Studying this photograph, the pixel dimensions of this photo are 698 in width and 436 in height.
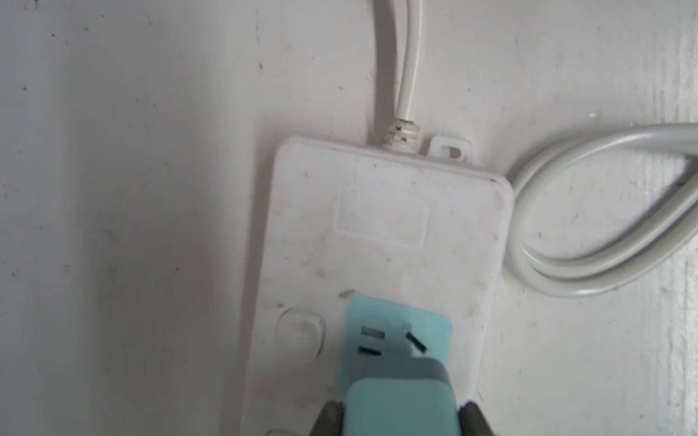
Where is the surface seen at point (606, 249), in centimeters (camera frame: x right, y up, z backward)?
(9.5, -1.1, -13.2)

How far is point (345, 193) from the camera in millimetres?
123

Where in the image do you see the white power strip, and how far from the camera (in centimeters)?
(376, 231), 12.2 centimeters

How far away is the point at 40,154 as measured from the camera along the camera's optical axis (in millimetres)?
191

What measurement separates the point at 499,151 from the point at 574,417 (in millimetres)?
101

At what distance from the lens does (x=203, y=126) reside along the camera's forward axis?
168 millimetres

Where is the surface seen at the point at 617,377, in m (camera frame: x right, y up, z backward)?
(0.102, -0.056, -0.137)

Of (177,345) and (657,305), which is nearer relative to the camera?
(657,305)

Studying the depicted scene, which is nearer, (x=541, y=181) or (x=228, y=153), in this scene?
(x=541, y=181)

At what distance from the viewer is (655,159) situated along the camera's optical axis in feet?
0.403

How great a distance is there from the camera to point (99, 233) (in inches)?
7.43

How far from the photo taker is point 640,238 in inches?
4.93

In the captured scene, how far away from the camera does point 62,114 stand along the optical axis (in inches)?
7.28

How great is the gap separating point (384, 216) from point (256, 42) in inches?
3.43

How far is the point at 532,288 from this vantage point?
14.0 centimetres

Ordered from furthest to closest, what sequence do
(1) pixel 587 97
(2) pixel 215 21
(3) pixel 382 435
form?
(2) pixel 215 21 → (1) pixel 587 97 → (3) pixel 382 435

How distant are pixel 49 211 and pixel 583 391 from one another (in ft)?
0.783

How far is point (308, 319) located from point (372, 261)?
0.028 m
